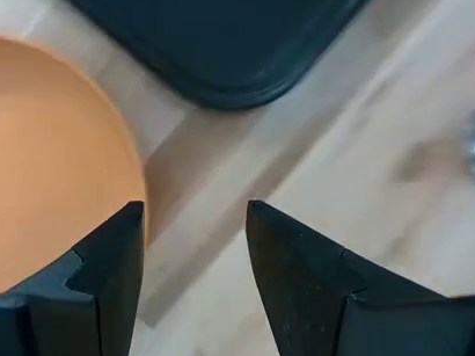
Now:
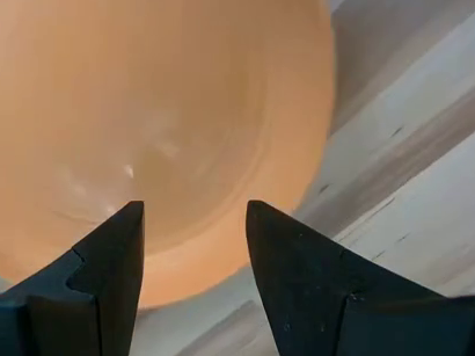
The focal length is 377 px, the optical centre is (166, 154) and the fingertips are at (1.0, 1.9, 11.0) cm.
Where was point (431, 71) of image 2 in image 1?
[213, 190]
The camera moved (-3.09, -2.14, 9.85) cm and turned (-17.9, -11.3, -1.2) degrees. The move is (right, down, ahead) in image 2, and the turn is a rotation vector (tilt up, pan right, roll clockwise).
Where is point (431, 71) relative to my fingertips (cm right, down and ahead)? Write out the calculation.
Match in image 1: (213, 190)
Lens distortion: small
With the camera's turn undone = (213, 190) rotated by (17.9, 11.3, 1.2) degrees = (294, 71)
Parallax in x = 294 - 431 = -137 px
Pixels from centre = 294 - 166 = 128 px
Depth = (focal length · move right - pixels from centre · move ahead) / parallax = (377 · (-3.09) - 128 · 9.85) / (-137) = (-1164.93 - 1260.8) / (-137) = -2425.73 / (-137) = 17.7 cm
Right of the camera ≈ 12.6 cm
Down from the camera ≈ -4.0 cm
Offset = (right, down, depth) - fingertips = (12.6, -4.0, 17.7) - (1.0, 1.9, 11.0) = (11.6, -5.9, 6.7) cm
Would closing now pinch that exact spot? no
